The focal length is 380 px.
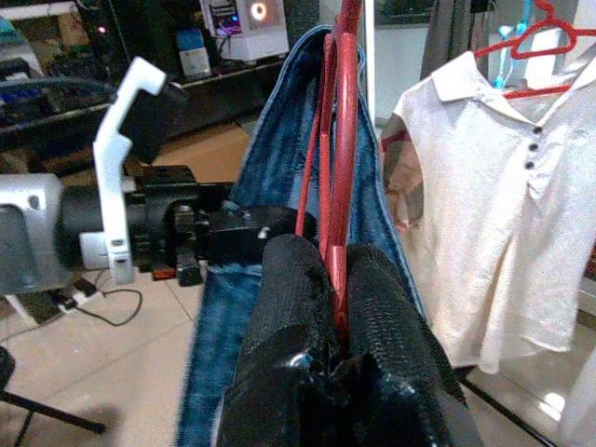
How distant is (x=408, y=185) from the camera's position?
619 millimetres

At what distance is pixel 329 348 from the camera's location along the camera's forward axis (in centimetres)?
6.2

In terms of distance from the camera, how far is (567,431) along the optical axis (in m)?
0.772

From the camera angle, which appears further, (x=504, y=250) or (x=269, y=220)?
(x=504, y=250)

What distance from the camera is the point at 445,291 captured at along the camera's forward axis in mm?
650

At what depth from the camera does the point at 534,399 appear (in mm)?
908

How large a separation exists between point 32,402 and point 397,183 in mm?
963

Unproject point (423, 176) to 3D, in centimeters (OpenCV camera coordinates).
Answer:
(19.9, -6.7, 60.1)

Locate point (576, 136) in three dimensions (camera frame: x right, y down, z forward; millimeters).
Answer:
(350, -103, 473)

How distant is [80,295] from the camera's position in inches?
54.12

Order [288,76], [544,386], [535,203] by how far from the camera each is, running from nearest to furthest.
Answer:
1. [288,76]
2. [535,203]
3. [544,386]

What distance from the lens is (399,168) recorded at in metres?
0.612

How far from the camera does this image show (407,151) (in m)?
0.597

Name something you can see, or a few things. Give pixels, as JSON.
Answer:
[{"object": "wire", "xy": [337, 255]}]

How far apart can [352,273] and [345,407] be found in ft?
0.085

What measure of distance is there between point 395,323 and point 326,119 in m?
0.097

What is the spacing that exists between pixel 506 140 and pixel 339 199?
0.534 meters

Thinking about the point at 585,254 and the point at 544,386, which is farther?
the point at 544,386
